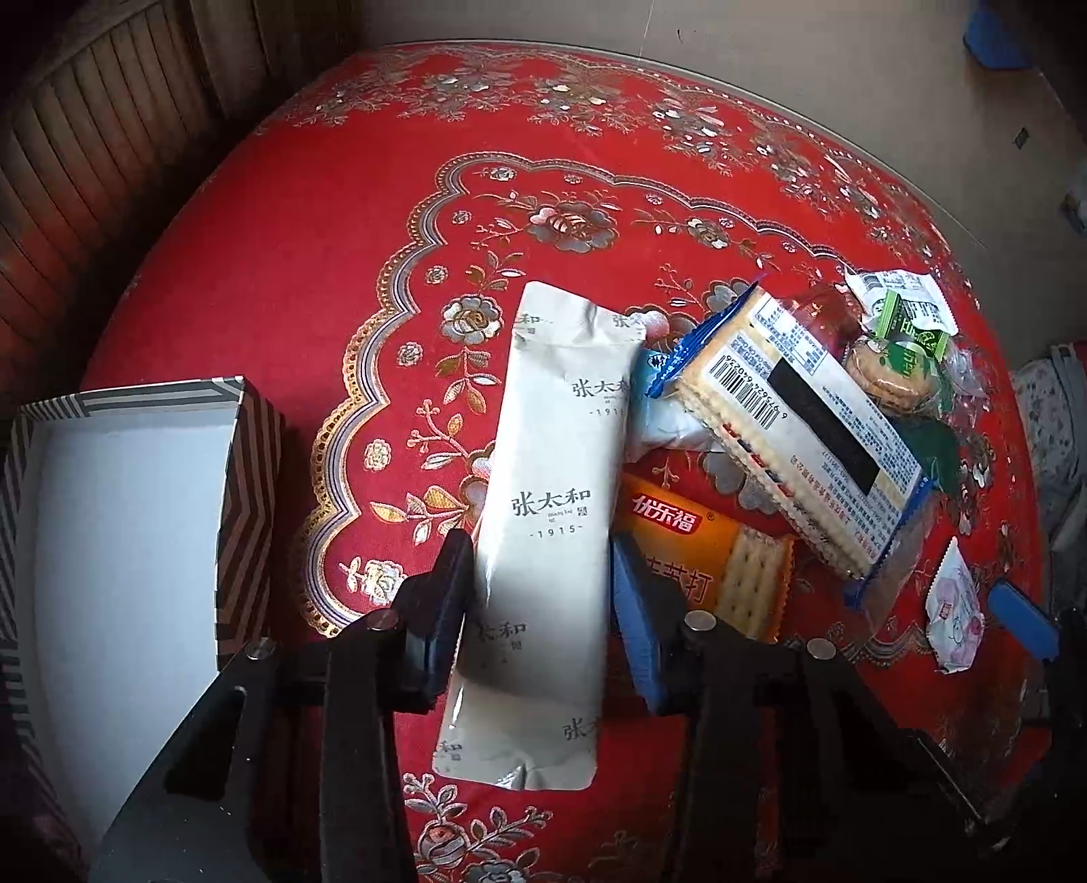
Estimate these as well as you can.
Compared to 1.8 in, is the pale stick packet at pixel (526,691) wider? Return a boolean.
False

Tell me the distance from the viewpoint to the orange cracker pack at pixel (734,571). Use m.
0.126 m

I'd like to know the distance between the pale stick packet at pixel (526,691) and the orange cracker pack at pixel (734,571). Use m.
0.079 m

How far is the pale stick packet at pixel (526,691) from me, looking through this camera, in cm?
9.4 cm

